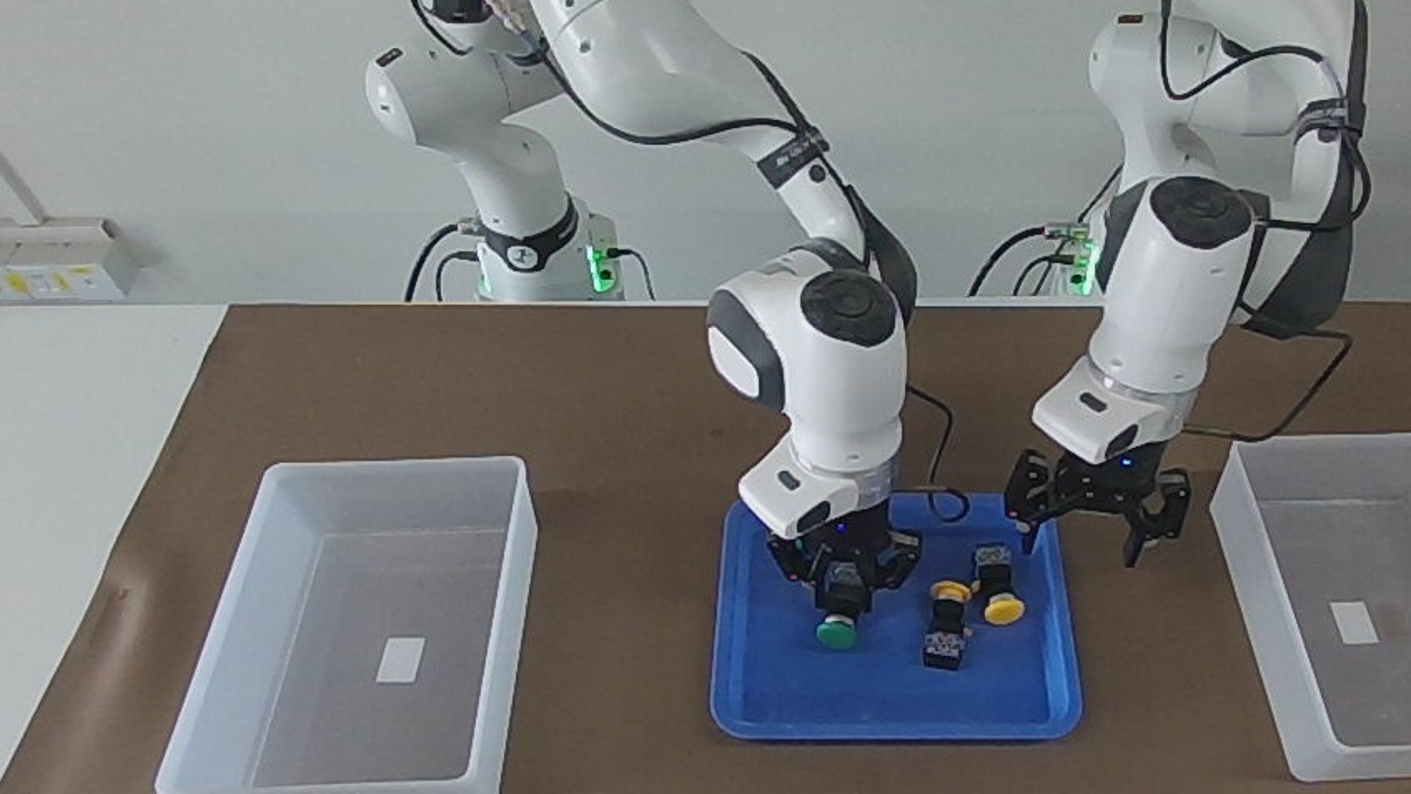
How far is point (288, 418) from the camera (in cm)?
112.0
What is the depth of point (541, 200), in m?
1.24
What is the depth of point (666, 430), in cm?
113.0
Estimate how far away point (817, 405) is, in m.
0.73
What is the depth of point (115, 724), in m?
0.91
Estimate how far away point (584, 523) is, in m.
1.05
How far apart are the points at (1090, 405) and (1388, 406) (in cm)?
60.9
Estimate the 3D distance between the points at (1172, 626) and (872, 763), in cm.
32.5
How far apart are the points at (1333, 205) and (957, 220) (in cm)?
125.5
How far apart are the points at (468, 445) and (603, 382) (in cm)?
16.3
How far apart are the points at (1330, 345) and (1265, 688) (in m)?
0.48
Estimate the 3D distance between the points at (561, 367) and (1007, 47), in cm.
96.0
